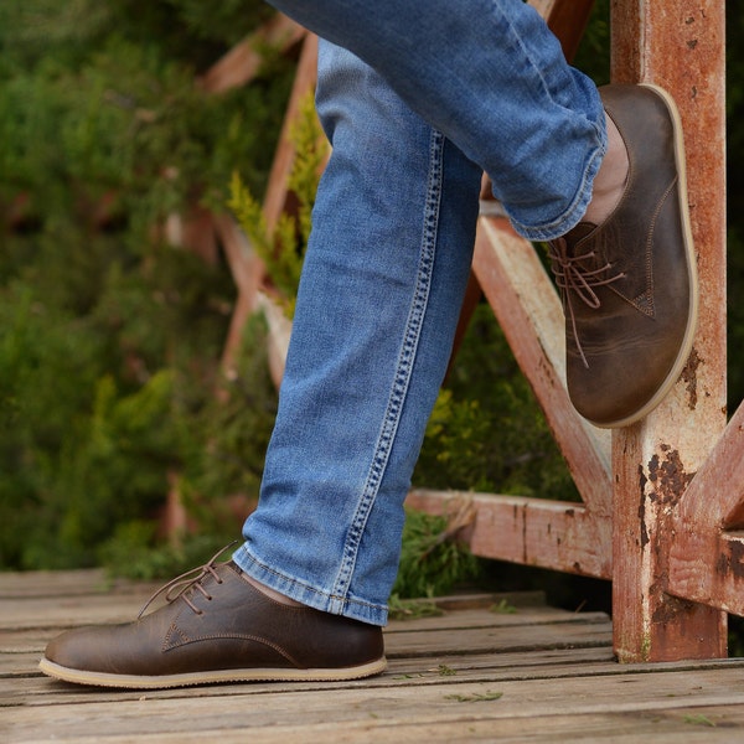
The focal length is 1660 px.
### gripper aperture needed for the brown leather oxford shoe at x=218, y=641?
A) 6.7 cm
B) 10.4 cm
B

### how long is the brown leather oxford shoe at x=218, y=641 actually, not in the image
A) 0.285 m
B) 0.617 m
A

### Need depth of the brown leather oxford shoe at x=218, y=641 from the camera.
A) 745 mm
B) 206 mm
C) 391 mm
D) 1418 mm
D

